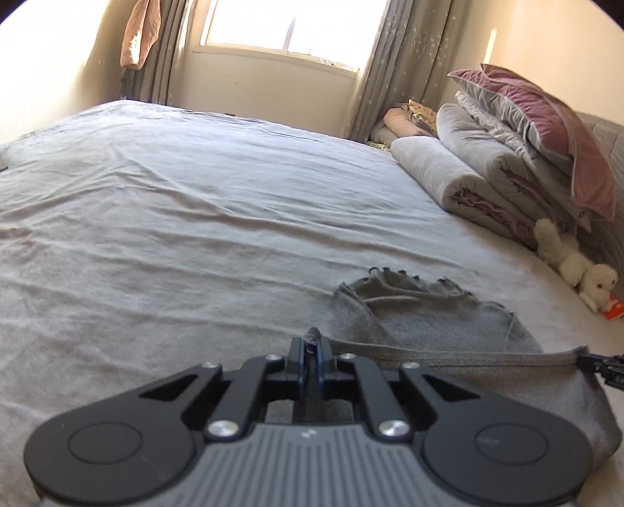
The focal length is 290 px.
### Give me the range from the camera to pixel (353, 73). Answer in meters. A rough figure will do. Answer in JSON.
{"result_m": 1.92}

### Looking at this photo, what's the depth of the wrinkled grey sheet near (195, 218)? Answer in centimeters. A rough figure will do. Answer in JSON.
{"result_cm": 34}

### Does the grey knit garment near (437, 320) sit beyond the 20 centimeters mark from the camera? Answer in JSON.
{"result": true}

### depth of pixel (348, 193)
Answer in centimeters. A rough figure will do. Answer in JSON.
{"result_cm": 57}

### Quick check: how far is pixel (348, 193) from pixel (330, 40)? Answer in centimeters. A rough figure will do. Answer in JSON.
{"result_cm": 216}

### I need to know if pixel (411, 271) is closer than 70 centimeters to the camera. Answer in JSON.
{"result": true}

